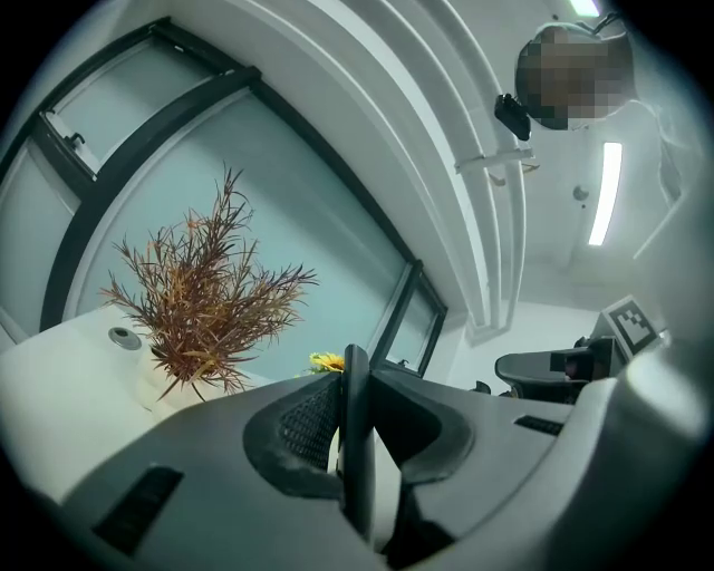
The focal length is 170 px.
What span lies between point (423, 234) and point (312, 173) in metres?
0.779

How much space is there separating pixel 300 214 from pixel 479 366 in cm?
289.4

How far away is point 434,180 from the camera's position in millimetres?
886

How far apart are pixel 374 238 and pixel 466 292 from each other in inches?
44.73

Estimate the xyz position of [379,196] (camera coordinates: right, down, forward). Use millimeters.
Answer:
(140, -546, 948)

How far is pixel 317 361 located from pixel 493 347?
2.837 m

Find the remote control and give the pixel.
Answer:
(354,456)

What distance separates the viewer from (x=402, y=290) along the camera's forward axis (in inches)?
50.90

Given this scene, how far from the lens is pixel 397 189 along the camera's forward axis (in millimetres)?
841

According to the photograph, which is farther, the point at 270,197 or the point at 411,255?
the point at 411,255

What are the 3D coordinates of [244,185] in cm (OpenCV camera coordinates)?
(-47.7, -43.0, 57.7)

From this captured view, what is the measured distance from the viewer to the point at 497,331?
83.08 inches

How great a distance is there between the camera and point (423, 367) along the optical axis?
1657 mm

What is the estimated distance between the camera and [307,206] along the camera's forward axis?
0.779m

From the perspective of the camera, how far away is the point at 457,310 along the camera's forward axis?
178.3 centimetres

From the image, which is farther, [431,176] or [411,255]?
[411,255]

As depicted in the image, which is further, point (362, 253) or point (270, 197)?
point (362, 253)

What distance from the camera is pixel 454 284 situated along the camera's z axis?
1.386 metres
